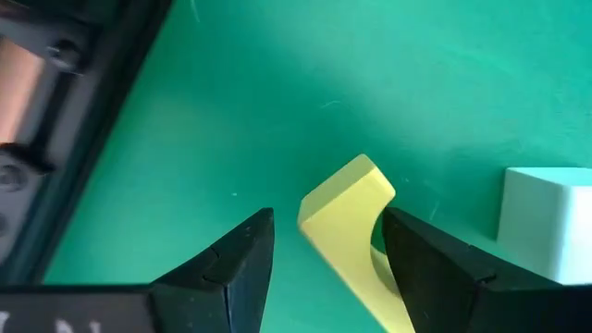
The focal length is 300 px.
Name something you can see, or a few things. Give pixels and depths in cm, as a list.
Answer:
- mint block (546,217): 9.1 cm
- yellow block (344,223): 8.3 cm

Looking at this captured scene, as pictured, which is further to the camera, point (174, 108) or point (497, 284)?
point (174, 108)

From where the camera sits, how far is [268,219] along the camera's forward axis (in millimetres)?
93

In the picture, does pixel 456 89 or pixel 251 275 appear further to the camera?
pixel 456 89

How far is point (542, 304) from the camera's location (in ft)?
0.14

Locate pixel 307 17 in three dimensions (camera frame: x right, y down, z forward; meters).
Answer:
(0.003, -0.050, 0.098)

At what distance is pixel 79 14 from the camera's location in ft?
0.24

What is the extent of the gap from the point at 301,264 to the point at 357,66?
3.03 inches

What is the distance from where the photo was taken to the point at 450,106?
103mm

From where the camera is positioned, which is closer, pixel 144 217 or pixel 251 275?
pixel 251 275

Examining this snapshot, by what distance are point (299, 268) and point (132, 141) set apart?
8.0 cm

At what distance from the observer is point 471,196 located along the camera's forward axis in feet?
0.36

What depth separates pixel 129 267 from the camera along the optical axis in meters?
0.12

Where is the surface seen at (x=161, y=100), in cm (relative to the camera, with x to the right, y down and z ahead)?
(-4.9, -2.5, 10.7)

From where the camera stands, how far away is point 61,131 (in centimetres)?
9.8

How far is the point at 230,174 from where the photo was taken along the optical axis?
0.11 metres

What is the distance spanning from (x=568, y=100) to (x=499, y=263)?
0.250ft

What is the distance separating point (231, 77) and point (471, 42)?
0.08m
